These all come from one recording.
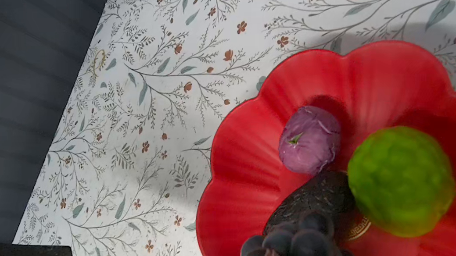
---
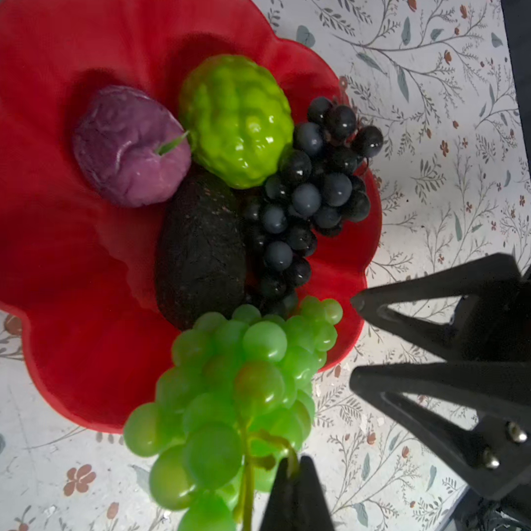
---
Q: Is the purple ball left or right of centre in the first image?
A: Right
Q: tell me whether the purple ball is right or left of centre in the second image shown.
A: Left
